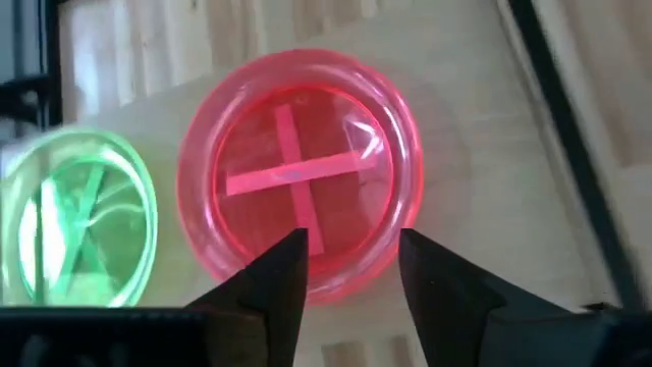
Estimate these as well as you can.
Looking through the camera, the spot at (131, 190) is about 23.2 centimeters away.
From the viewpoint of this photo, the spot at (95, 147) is 24.1 centimeters away.
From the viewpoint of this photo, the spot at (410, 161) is 18.1 centimeters away.
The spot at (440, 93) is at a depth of 18.9 centimeters.
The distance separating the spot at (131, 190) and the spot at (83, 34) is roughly 38.3 centimeters.
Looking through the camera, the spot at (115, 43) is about 44.6 centimeters away.
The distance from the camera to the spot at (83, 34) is 46.5 centimeters.
